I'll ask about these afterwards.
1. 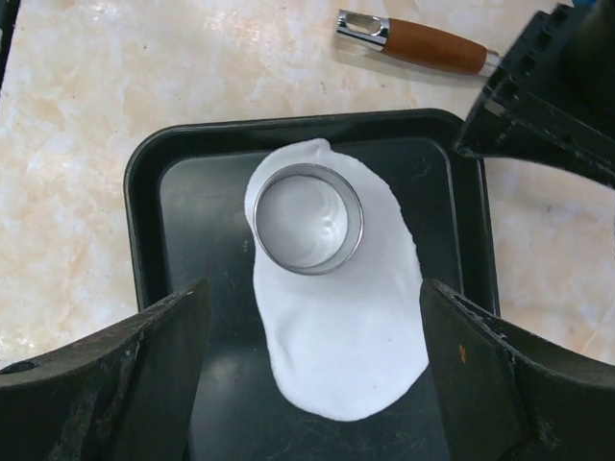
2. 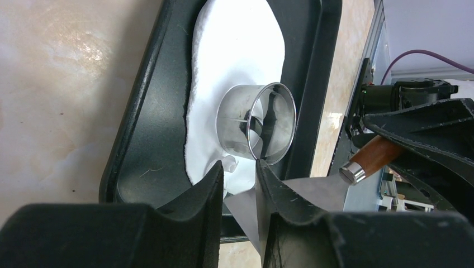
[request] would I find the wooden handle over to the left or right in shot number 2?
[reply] right
